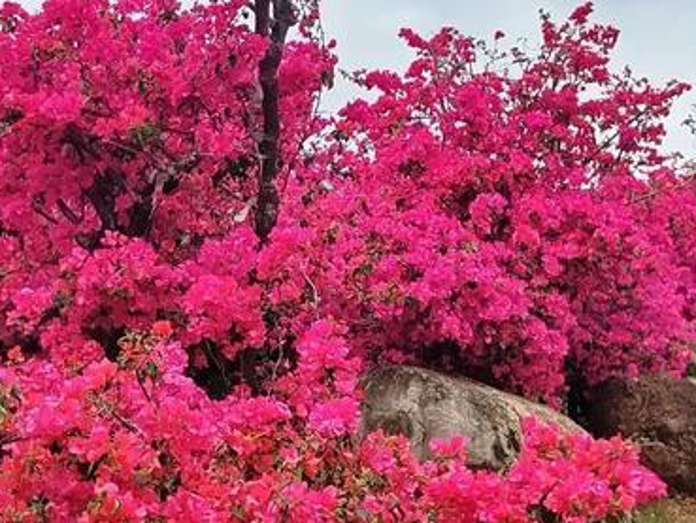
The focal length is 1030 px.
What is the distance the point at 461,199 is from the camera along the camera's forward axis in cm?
1050

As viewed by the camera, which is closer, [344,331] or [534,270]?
[344,331]

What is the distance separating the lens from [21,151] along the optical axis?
7.79 metres

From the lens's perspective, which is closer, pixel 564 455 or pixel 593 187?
pixel 564 455

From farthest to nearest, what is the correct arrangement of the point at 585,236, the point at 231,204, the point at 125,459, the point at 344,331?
the point at 585,236 → the point at 231,204 → the point at 344,331 → the point at 125,459

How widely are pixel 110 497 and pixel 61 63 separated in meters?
5.34

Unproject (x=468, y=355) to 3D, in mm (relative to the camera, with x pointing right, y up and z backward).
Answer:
(1133, -888, -9643)

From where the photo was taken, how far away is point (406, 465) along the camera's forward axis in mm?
3630

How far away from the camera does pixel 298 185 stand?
417 inches

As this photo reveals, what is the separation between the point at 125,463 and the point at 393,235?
577 centimetres

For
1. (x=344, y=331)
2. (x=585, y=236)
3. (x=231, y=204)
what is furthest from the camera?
(x=585, y=236)

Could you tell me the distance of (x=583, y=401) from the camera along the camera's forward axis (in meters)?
11.4

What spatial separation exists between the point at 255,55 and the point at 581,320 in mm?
4754

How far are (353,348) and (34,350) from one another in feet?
8.80

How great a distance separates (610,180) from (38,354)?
7446mm

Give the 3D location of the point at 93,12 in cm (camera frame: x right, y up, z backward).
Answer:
(-196, 191, -801)

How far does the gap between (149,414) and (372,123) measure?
7835mm

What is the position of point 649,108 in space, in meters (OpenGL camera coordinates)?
(3.81, 1.92, -13.04)

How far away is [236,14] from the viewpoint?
8301 mm

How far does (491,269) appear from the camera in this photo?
30.0 ft

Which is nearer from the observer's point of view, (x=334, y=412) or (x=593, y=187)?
(x=334, y=412)

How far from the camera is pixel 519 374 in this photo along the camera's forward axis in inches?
378

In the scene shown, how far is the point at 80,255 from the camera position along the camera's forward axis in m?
7.27
